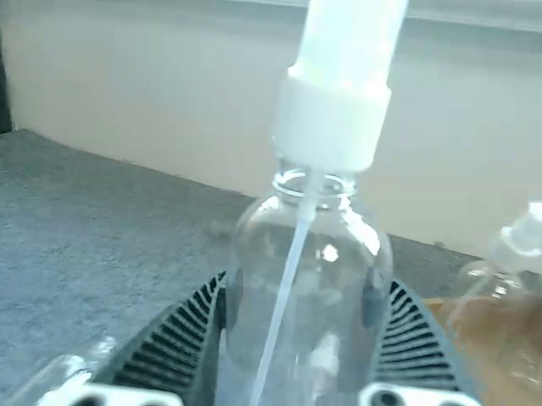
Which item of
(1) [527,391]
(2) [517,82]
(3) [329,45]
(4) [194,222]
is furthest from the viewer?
(4) [194,222]

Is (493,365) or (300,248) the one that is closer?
(300,248)

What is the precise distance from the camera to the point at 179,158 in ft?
1.868

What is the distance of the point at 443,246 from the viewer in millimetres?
460

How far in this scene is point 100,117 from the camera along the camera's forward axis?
1.978ft

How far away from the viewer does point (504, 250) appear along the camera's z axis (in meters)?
0.222

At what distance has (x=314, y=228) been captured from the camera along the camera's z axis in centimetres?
8.4

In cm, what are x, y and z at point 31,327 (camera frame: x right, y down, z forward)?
(-18.6, 9.3, 28.6)

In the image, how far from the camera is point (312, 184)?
8.3 cm

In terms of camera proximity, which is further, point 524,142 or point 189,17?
point 189,17

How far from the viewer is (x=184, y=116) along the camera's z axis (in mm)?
541

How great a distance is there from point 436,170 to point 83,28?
528mm

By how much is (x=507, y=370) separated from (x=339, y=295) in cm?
28.6

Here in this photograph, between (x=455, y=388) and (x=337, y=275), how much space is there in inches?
1.25

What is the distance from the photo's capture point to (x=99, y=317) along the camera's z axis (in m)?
0.303

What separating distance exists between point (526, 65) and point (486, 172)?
0.365ft

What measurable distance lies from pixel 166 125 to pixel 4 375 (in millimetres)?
385

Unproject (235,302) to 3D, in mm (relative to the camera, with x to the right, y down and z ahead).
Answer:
(-11, 25, 98)

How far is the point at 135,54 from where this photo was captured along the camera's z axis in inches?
21.22

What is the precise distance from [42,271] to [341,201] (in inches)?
13.92

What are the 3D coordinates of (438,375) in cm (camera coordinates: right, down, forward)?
(3.3, 3.6, 8.0)

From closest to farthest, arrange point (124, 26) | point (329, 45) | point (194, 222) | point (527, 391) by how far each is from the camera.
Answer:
point (329, 45), point (527, 391), point (194, 222), point (124, 26)

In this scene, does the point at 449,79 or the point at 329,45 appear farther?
the point at 449,79
